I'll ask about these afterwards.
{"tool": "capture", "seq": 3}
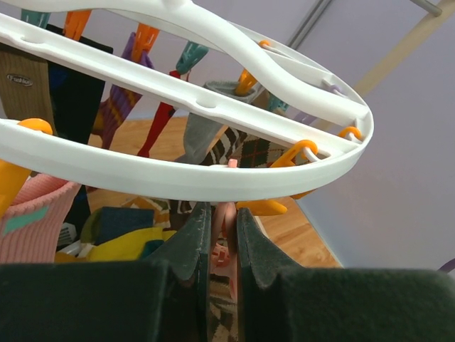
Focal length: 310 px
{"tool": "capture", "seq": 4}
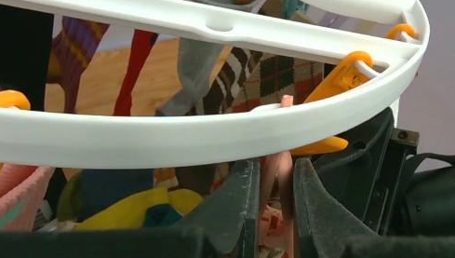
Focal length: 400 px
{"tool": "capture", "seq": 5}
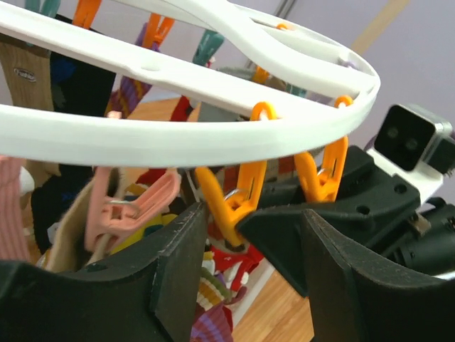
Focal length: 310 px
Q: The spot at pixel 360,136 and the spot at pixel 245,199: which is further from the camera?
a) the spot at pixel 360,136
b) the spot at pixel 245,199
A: a) the spot at pixel 360,136
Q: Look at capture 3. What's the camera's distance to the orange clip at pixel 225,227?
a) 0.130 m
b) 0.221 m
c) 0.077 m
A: a) 0.130 m
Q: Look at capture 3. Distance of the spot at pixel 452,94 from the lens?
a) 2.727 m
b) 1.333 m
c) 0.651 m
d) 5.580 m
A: c) 0.651 m
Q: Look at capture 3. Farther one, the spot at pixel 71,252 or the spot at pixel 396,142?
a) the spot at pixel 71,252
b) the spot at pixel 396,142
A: b) the spot at pixel 396,142
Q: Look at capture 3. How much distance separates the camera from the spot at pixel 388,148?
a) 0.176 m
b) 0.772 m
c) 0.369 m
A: b) 0.772 m
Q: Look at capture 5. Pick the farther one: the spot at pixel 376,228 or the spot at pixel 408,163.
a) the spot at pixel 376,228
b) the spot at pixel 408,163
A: b) the spot at pixel 408,163
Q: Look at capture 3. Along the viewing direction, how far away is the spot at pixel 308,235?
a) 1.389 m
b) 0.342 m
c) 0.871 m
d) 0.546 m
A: c) 0.871 m
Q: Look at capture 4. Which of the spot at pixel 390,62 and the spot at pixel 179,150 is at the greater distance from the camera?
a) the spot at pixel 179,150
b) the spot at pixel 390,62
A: b) the spot at pixel 390,62
